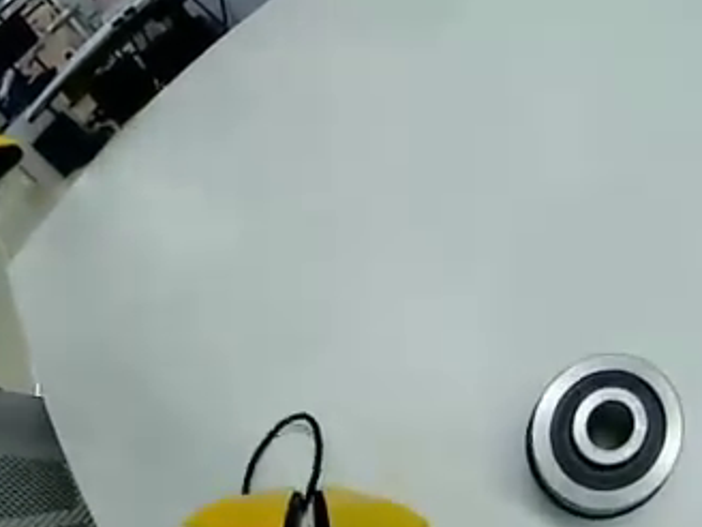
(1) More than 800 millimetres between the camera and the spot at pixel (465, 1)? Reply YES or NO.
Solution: NO
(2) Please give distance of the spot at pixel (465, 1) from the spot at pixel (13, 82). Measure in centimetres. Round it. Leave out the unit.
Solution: 377
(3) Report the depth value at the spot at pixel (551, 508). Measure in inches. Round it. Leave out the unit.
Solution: 4
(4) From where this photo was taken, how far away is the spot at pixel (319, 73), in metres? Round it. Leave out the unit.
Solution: 0.33
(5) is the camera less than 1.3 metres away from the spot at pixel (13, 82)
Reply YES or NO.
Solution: NO
